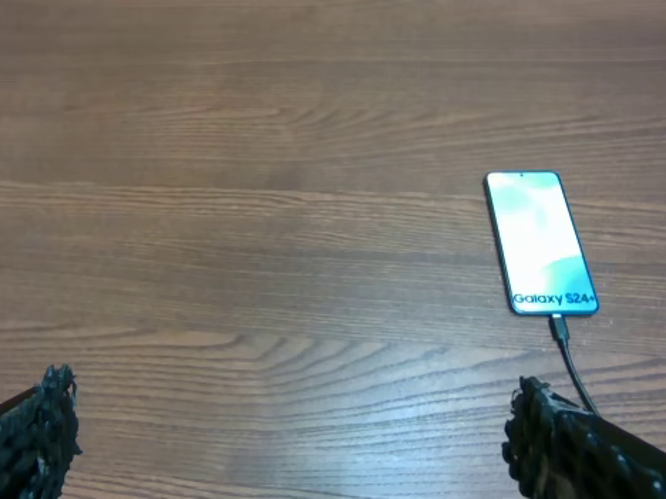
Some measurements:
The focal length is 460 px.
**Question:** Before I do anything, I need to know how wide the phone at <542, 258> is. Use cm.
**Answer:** Approx. 7.8 cm.

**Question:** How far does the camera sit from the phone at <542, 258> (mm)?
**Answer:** Approx. 432 mm.

